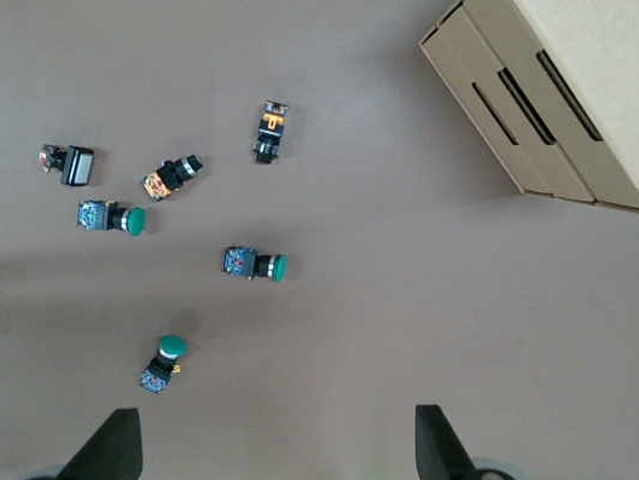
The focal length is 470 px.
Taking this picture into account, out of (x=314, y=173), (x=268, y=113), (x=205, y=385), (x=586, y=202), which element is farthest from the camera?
(x=205, y=385)

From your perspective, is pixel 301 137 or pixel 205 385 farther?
pixel 205 385

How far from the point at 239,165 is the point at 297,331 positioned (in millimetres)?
245

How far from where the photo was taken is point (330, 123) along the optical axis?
611 mm

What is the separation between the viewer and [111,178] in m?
0.618

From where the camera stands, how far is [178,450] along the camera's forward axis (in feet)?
2.266

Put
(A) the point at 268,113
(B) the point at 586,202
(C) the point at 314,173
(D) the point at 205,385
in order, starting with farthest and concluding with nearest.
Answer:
(D) the point at 205,385 > (C) the point at 314,173 > (A) the point at 268,113 > (B) the point at 586,202

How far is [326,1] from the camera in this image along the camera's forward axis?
584 mm

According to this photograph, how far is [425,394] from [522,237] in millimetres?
262

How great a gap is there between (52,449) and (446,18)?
0.786 metres

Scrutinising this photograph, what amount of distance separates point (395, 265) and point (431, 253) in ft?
0.171

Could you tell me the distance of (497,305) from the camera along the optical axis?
0.659 metres

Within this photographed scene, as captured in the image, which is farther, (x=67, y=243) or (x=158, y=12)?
(x=67, y=243)

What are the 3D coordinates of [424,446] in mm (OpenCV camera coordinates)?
(31, 61, 138)

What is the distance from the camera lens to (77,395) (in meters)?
0.672

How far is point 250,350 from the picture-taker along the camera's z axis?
0.664 m

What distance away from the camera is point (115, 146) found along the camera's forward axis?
0.611m

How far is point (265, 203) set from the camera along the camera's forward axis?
62.8 cm

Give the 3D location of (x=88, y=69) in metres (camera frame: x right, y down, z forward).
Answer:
(-0.297, -0.219, 0.593)

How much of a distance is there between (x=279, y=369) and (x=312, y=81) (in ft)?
1.307

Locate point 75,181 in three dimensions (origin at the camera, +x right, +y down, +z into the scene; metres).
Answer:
(-0.315, -0.075, 0.594)

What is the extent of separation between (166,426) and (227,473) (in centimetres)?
11.8

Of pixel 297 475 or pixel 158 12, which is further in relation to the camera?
pixel 297 475
